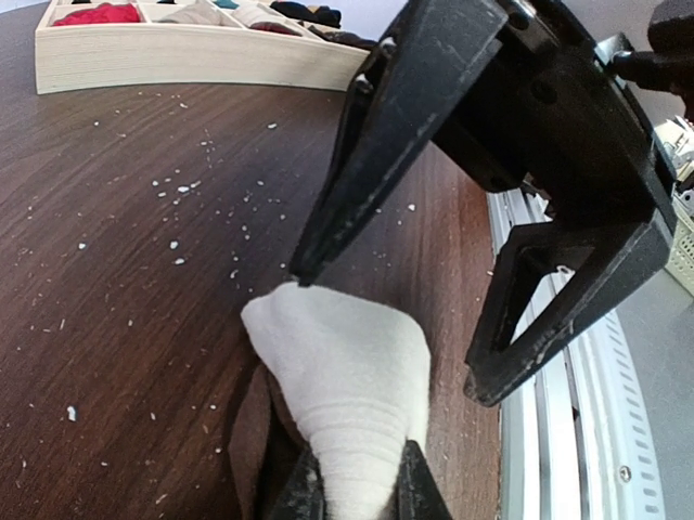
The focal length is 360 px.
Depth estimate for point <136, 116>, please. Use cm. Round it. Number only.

19

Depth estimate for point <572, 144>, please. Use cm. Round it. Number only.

9

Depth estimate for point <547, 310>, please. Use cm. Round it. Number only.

10

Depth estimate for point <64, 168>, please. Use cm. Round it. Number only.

14

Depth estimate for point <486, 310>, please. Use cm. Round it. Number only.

12

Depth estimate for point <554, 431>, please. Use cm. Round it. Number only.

15

